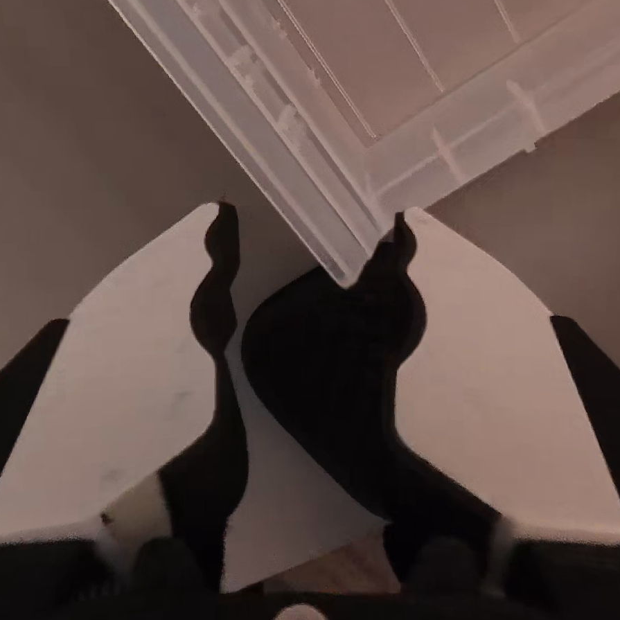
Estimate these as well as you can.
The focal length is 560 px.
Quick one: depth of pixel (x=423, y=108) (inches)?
The distance from the camera to pixel (x=423, y=108) is 9.1in.
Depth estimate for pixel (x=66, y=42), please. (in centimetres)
Pixel (x=66, y=42) has a depth from the camera of 22.4cm.
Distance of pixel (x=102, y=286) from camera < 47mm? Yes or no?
no
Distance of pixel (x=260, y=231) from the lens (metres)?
Pixel (x=260, y=231) has a depth from the camera of 0.268m.
